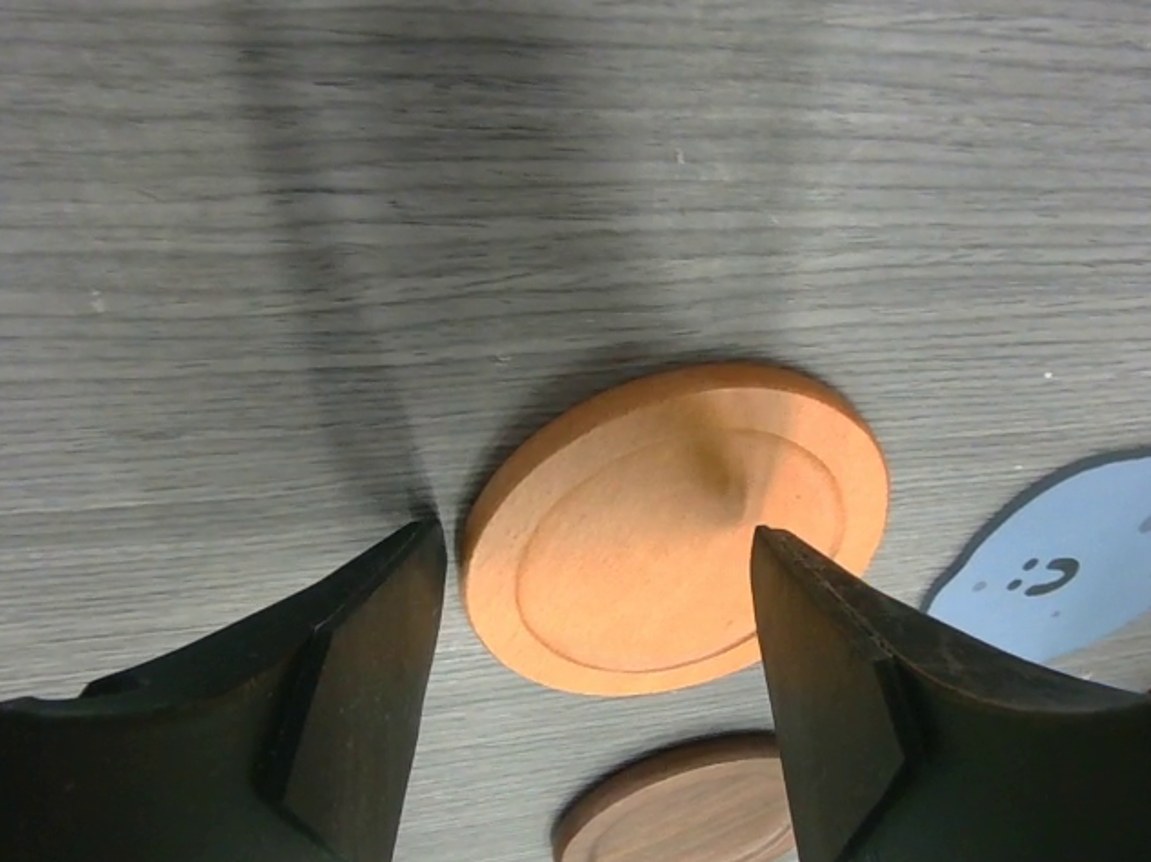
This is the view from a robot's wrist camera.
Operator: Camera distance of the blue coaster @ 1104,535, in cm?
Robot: 19.9 centimetres
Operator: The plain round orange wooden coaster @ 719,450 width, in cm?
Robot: 8.7 centimetres
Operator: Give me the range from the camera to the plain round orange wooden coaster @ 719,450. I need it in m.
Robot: 0.144 metres
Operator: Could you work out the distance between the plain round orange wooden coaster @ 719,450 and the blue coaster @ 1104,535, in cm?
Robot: 12.2 centimetres
